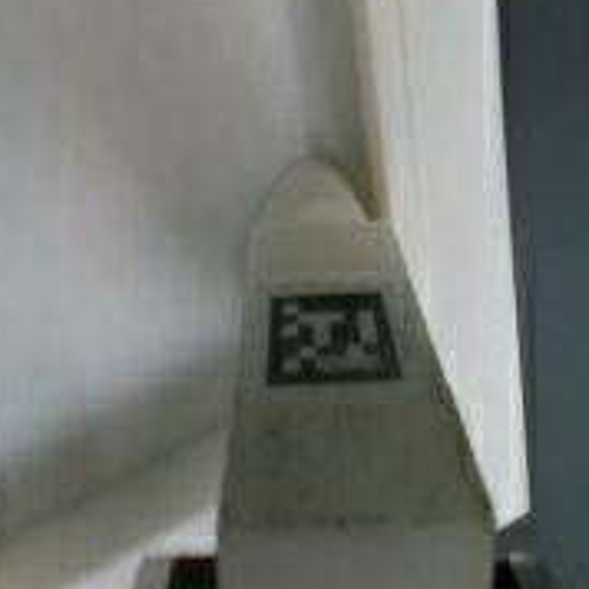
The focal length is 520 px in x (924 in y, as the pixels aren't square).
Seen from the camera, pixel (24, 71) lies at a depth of 13 centimetres.
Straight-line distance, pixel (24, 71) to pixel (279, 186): 7 centimetres.
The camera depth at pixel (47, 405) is 15 centimetres.
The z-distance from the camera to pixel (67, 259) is 14 centimetres.
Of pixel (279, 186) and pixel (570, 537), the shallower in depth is pixel (279, 186).
